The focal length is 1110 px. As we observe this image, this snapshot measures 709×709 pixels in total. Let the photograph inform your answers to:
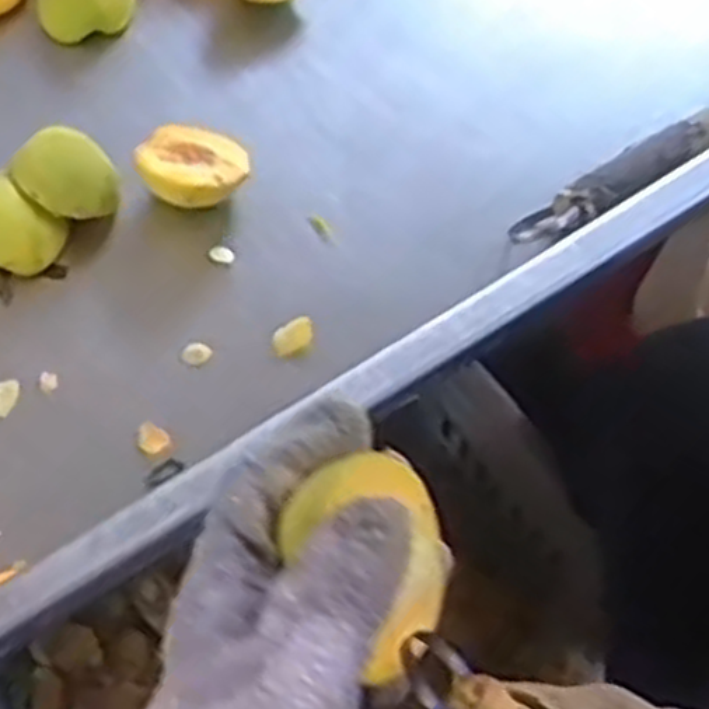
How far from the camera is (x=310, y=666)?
0.301 metres

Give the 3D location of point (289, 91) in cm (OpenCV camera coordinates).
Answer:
(-3.8, -15.3, 64.0)

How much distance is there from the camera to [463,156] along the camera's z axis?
61.5 cm

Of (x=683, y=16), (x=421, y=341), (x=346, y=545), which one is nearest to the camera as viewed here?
(x=346, y=545)

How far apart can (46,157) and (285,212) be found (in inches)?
5.02

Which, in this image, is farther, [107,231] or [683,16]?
[683,16]

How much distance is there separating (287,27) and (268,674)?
0.472 meters

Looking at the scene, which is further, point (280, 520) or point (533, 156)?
point (533, 156)

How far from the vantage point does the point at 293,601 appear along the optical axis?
310mm

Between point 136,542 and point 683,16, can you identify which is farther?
point 683,16

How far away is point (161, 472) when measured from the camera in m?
0.514

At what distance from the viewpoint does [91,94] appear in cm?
63.1

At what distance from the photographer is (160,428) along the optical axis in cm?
52.9

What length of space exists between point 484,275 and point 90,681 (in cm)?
36.9

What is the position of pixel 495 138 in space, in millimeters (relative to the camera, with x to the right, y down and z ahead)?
(79, -122, 626)

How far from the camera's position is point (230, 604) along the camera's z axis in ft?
1.067

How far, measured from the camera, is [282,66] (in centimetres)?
65.1

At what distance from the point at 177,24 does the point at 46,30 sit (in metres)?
0.078

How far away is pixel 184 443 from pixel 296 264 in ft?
0.378

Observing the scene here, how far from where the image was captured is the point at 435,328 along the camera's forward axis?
0.509 meters

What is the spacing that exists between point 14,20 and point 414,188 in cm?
27.1

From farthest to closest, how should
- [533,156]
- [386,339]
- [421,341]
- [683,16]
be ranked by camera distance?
[683,16] → [533,156] → [386,339] → [421,341]

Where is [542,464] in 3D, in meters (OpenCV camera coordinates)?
(0.108, 0.063, 0.651)
